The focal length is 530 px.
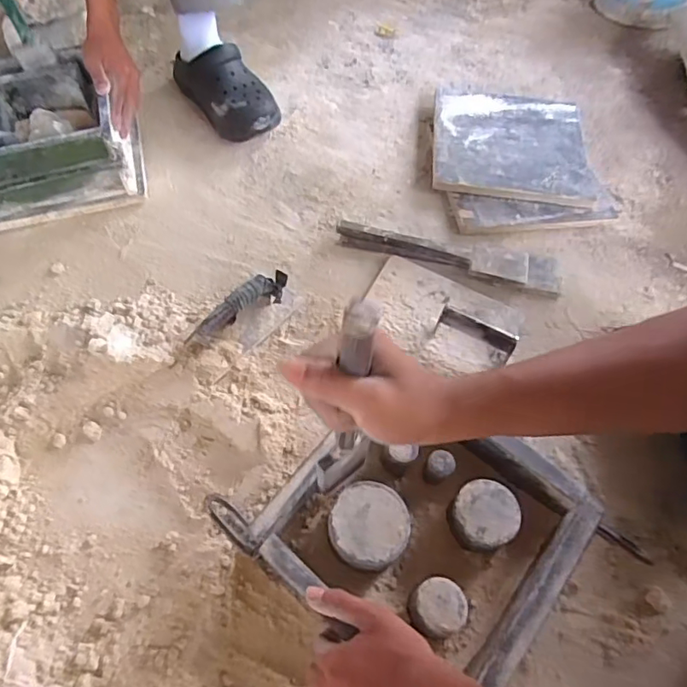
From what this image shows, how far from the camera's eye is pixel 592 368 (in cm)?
36.9

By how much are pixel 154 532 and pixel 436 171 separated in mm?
654

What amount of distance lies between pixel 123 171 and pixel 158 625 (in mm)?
584

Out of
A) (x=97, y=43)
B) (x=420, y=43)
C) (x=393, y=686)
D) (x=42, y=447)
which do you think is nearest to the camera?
(x=393, y=686)

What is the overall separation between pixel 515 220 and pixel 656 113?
0.42m

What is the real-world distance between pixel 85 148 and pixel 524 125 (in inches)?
27.88

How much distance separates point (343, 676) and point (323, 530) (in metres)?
0.14

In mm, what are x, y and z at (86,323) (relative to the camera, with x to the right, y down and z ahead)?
(-337, -26, 677)

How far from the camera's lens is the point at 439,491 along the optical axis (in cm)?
56.8

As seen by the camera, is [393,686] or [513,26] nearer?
[393,686]

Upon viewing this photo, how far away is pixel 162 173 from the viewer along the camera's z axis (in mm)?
817

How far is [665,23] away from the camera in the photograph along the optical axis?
1.10 m

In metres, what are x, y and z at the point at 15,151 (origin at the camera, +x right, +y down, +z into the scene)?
(-0.435, -0.255, 0.665)

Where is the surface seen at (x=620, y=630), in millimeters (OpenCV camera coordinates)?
(279, 290, 585)

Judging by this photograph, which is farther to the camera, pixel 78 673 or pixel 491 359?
pixel 491 359

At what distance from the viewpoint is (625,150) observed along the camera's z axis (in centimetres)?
94.1

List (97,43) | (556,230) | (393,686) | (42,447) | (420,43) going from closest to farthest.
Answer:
(393,686) → (42,447) → (97,43) → (556,230) → (420,43)

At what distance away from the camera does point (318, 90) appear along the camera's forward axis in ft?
3.10

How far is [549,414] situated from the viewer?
369 millimetres

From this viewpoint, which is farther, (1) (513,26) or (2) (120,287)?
(1) (513,26)

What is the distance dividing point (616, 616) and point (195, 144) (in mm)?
853

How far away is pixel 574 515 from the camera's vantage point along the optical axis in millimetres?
518

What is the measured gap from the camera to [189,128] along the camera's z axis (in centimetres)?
87.5
